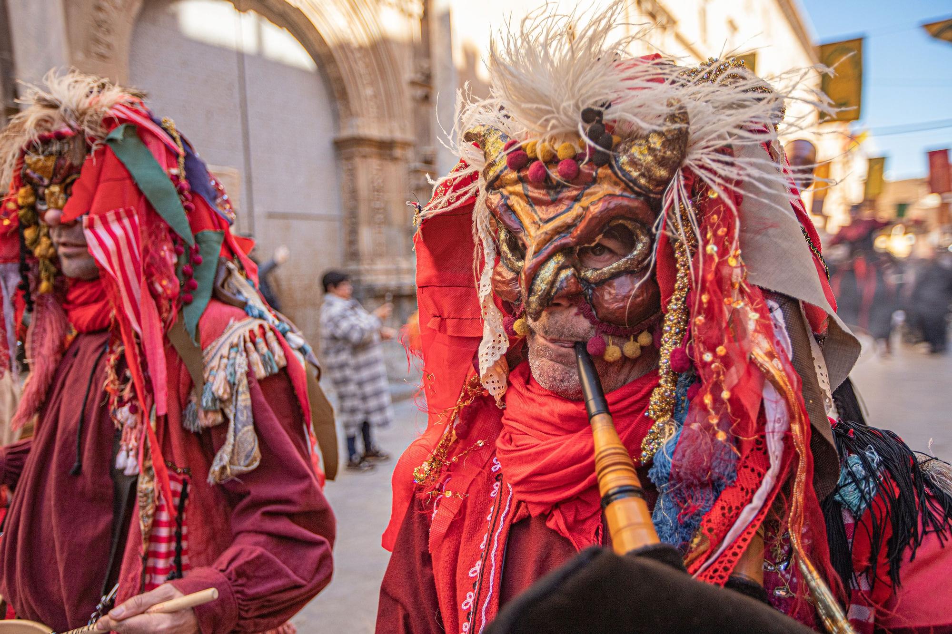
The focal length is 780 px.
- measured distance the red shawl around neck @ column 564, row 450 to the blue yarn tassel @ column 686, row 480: 5 inches
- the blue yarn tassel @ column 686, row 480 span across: 3 inches
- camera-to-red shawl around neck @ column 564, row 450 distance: 29 inches
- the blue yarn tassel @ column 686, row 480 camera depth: 27 inches
